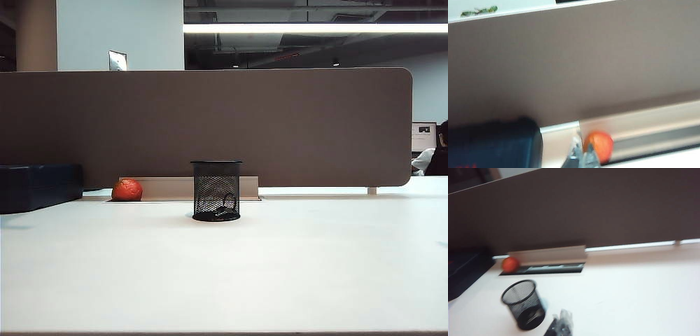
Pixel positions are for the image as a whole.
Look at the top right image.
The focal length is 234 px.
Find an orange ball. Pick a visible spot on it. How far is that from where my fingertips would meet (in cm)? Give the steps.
Where the fingertips would meet: at (582, 153), depth ≈ 9.5 cm
Orange ball: at (600, 145), depth ≈ 53.0 cm
Ahead = object depth − fingertip depth = 53.0 − 9.5 = 43.5 cm
Right of the fingertips ≈ -0.1 cm
Down from the fingertips ≈ 15.7 cm
Distance = √(ahead² + right² + down²) = √(43.5² + (-0.1)² + 15.7²) = 46.2 cm
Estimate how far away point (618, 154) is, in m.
0.555
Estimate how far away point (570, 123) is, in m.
0.618
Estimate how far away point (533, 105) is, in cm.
56.2
